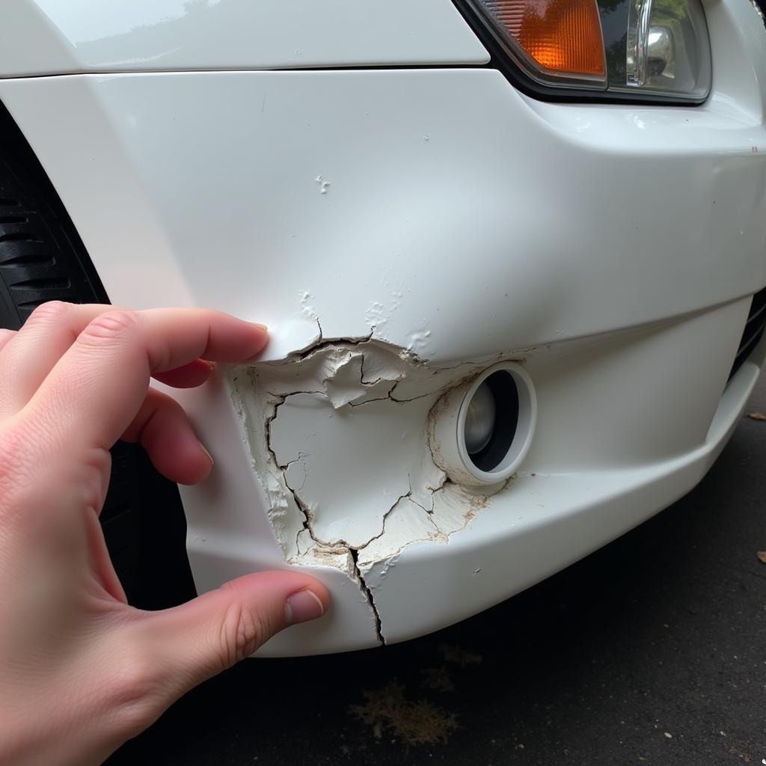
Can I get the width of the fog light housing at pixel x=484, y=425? 2 inches.
